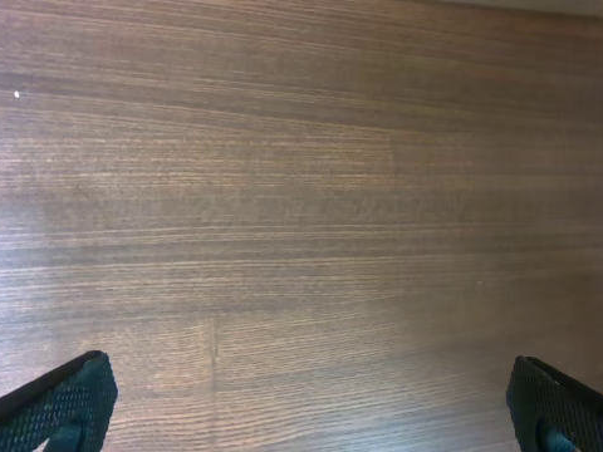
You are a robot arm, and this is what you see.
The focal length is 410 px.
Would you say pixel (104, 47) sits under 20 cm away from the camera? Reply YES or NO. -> NO
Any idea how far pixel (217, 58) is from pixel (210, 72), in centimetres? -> 1.5
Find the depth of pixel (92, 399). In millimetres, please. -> 87
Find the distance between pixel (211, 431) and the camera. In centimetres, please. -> 30.5
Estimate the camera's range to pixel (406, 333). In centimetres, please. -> 35.5
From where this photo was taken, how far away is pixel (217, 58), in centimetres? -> 34.5
